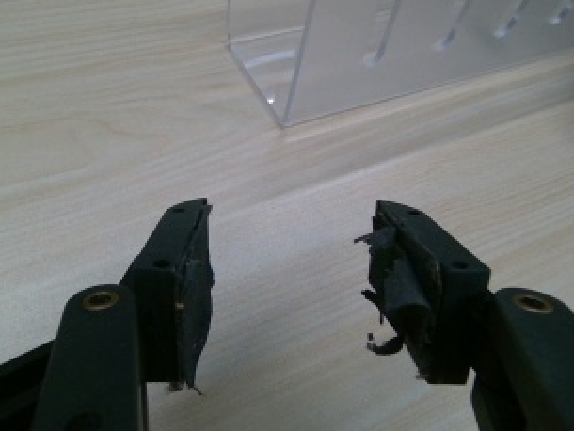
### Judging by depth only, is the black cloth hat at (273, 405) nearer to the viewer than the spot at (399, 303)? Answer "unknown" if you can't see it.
unknown

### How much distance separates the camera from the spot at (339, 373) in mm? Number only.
142

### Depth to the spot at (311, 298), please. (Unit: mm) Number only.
155

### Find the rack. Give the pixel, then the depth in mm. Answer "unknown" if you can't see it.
(386, 51), 181 mm

